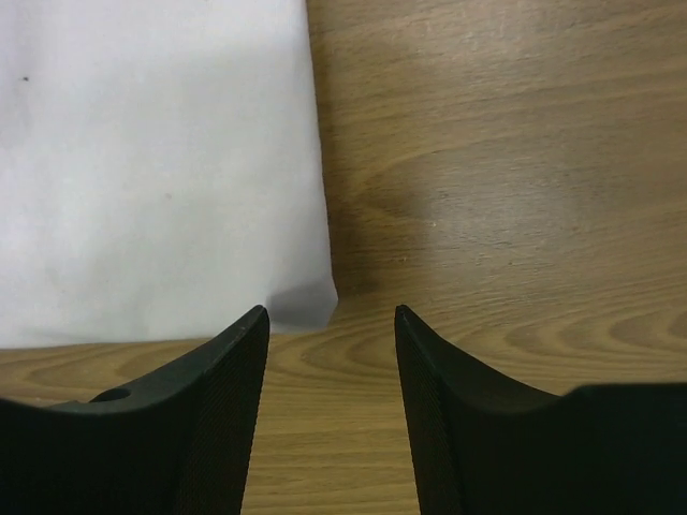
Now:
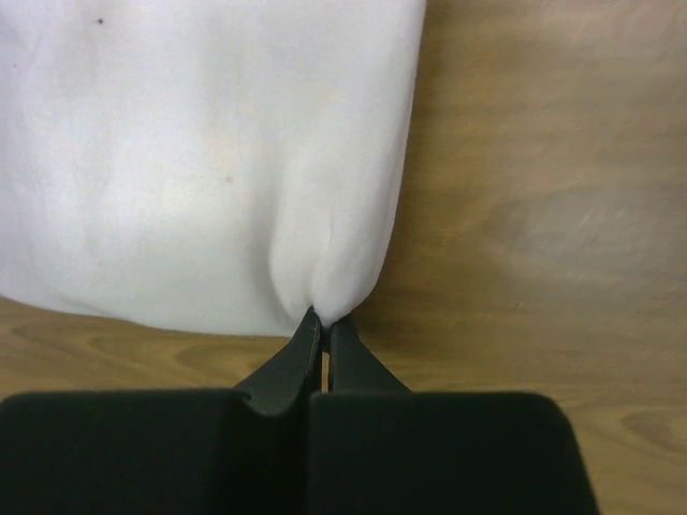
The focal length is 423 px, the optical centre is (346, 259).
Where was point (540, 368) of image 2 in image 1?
[438, 322]
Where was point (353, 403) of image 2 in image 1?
on the gripper
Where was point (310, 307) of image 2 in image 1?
moved
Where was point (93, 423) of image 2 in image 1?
on the gripper
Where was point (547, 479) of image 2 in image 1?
on the gripper
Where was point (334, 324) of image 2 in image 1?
on the gripper
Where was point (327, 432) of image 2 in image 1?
on the gripper
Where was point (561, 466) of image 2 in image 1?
on the gripper
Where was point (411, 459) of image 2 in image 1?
on the gripper
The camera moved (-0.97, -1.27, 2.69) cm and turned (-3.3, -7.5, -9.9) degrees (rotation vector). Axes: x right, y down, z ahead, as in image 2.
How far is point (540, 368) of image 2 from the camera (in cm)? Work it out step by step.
Match in image 1: (438, 322)
Lens distortion: small
Without the rotation = (438, 322) rotated by (3.3, 7.5, 9.9) degrees = (486, 319)
Parallax in x = 486 - 540 = -54 px
Pixels from centre = 486 - 346 = 140 px
Depth = (focal length × move right - pixels from centre × move ahead) / parallax = (423 × (-0.97) - 140 × 2.69) / (-54) = (-410.31 - 376.6) / (-54) = -786.91 / (-54) = 14.6 cm
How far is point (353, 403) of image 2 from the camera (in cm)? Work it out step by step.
Match in image 1: it moves with the camera, so can't triangulate
Estimated depth ≈ 3.4 cm
